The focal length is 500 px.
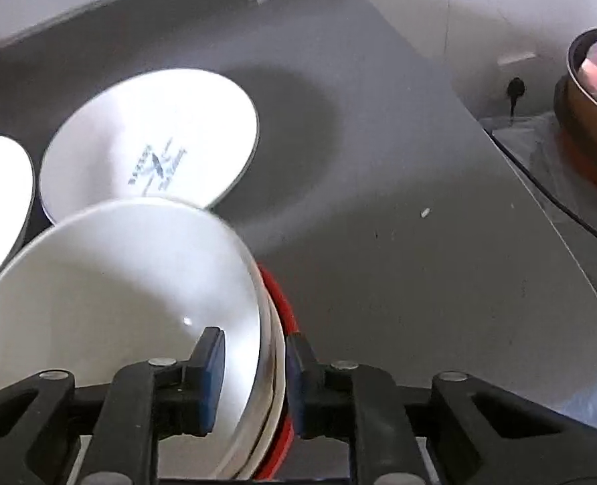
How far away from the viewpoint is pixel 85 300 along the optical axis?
8.36 inches

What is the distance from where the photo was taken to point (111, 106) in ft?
1.325

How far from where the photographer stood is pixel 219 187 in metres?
0.348

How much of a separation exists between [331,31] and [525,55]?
0.488m

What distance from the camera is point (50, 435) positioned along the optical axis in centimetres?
6.9

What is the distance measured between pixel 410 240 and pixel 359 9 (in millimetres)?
293

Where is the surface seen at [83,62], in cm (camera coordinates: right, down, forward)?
(-24.0, -20.3, 49.8)

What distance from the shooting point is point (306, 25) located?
1.569 ft

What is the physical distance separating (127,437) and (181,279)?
146mm

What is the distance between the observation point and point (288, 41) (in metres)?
0.467

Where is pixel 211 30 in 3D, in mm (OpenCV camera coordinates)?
(-91, -228, 496)

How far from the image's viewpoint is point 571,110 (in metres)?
0.620

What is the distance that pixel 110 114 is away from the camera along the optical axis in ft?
1.325

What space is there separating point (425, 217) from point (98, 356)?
9.05 inches

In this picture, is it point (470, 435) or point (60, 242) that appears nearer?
point (470, 435)

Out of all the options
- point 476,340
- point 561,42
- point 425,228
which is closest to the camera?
point 476,340

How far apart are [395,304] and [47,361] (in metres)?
0.203

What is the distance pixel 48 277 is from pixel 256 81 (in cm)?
29.3

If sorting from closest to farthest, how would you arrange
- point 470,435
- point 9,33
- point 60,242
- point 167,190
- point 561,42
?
point 470,435 < point 60,242 < point 167,190 < point 9,33 < point 561,42

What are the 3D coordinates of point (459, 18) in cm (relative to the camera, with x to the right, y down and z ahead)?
(24.9, -33.3, 66.9)

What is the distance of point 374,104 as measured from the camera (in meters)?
0.403

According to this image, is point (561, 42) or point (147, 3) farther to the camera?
point (561, 42)

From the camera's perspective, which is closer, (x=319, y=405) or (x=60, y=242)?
(x=319, y=405)
